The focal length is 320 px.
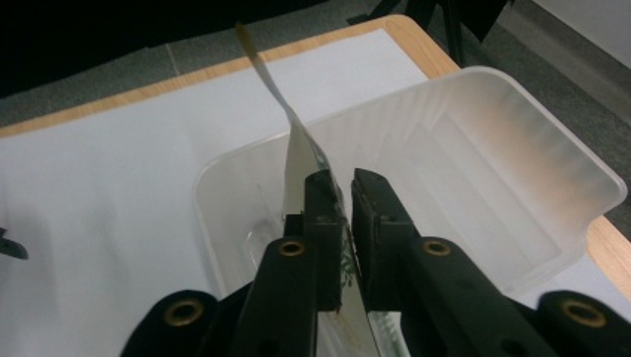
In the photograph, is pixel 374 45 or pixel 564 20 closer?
pixel 374 45

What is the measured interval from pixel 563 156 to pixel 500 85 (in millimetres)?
66

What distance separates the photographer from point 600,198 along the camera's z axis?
0.202m

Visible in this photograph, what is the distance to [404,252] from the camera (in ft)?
0.238

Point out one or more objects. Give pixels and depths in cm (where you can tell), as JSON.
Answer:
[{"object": "tub", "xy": [520, 149], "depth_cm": 23.8}, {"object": "pouch", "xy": [298, 152]}]

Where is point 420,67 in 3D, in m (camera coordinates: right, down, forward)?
(0.129, -0.135, 0.394)

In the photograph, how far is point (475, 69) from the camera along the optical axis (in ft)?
0.782

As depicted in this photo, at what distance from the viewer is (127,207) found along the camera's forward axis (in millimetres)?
275

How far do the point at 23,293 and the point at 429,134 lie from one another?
1.101 feet

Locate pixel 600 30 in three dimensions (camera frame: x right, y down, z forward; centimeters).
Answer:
(109.7, -56.8, 123.8)

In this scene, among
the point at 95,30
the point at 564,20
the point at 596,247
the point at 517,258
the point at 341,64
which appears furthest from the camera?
the point at 564,20

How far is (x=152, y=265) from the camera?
25.2 centimetres

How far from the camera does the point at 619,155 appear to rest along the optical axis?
1.111 meters

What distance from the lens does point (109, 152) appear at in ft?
0.994

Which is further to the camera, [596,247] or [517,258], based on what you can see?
[596,247]

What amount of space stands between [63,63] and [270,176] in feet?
3.899

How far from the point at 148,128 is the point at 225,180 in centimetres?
16.1

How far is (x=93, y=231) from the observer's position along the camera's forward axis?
0.868ft
